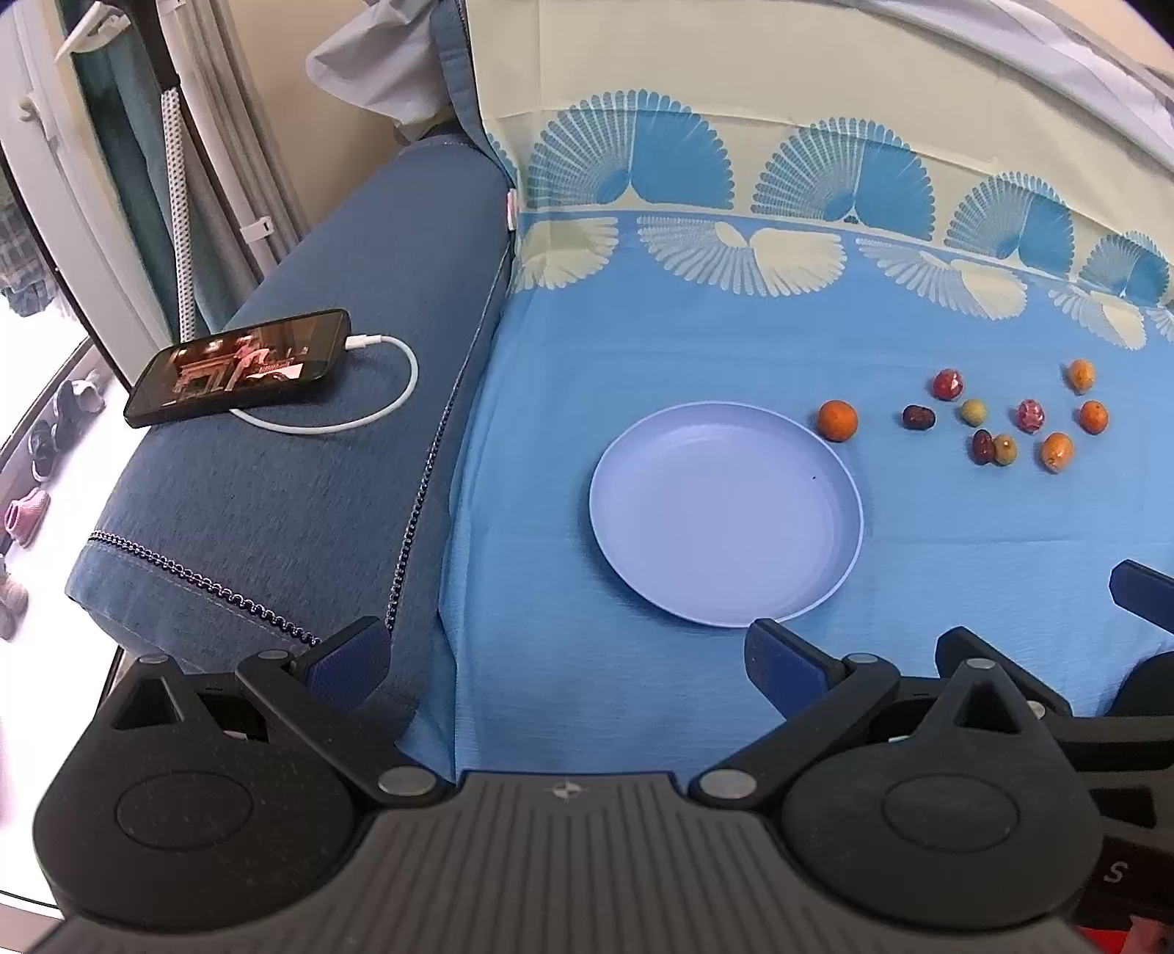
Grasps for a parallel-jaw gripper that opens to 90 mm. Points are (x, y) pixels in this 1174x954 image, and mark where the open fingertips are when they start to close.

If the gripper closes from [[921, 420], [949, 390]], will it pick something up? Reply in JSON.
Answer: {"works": false, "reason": "finger_hits_object"}

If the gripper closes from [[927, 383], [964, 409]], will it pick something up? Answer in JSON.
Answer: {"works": false, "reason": "slips"}

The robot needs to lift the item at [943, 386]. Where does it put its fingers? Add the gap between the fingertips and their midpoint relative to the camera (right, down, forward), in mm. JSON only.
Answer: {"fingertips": [[914, 380], [976, 396]], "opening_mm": 74, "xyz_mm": [373, -101, 443]}

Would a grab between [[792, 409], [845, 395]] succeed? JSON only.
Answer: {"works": false, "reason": "misses"}

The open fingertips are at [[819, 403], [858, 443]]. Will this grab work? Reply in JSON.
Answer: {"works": true}

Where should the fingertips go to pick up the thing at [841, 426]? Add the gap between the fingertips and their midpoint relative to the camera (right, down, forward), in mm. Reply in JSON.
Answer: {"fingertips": [[806, 411], [866, 434]], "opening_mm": 57, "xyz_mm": [230, -58, 432]}

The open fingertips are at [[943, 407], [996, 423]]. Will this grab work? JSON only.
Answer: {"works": true}

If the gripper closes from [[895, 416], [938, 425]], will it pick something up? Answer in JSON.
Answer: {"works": true}

